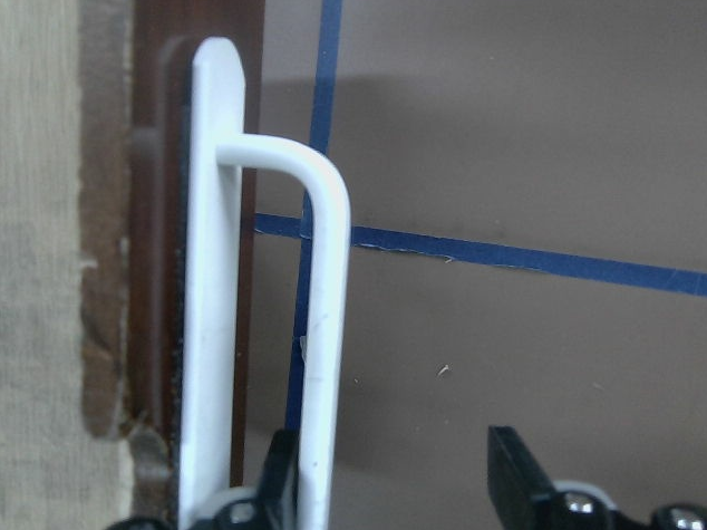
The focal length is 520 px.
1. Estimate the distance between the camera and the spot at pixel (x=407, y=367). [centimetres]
25.8 cm
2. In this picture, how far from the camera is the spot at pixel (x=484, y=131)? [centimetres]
23.6 cm
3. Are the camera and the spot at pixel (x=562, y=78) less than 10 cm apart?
No
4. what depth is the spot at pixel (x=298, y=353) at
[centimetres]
27.2 cm
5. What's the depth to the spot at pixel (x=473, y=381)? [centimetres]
25.0 cm
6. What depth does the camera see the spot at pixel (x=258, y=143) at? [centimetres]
11.3 cm
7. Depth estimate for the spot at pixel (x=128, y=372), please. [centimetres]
11.6 cm
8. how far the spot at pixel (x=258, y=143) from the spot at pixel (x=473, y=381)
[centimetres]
17.8 cm
